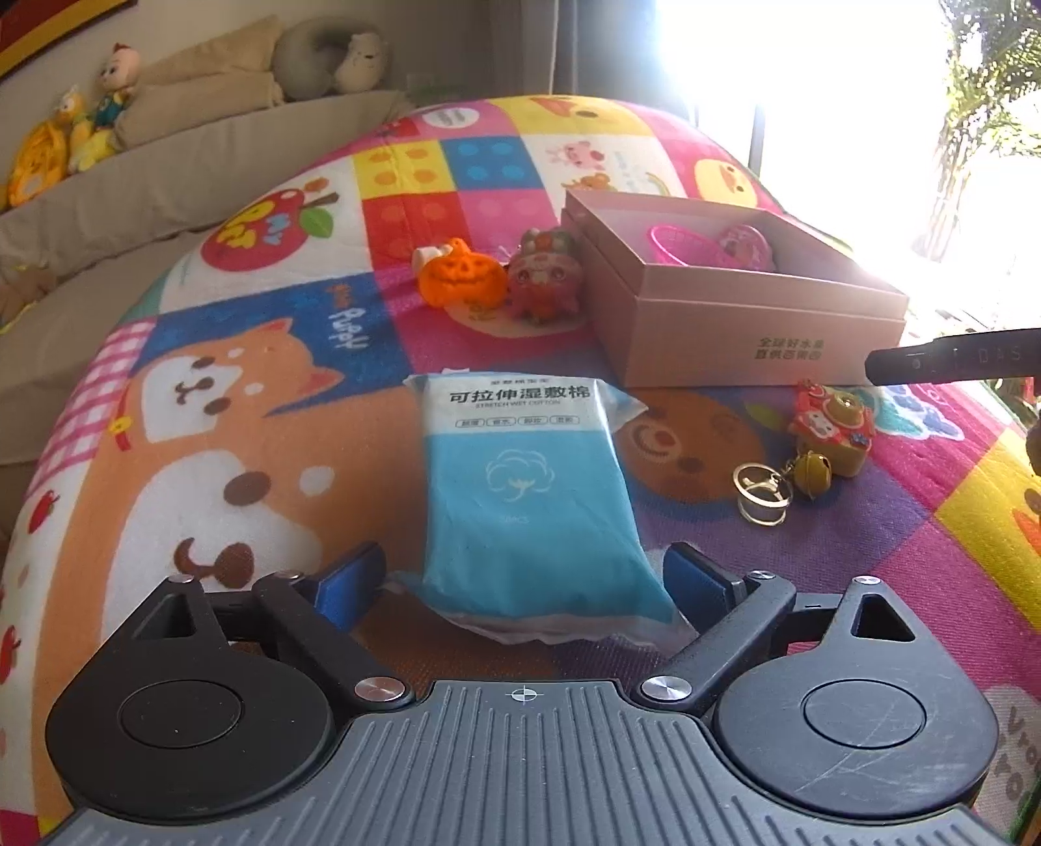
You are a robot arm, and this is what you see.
Input: How far is the blue packet from me, looking through this camera? Round it.
Output: The depth is 0.12 m.
Input: From the camera's point of view, which is nearer: the orange toy at <468, 277> or the cardboard box?
Output: The cardboard box.
Input: What's the biggest dimension of the orange toy at <468, 277>? Round it.
Output: It's 0.06 m long.
Input: How wide is the pink pig toy at <544, 271> from the gripper's point of view? Round it.
Output: 0.05 m, roughly.
Input: depth of the pink pig toy at <544, 271>
Round it.
Output: That's 0.30 m.
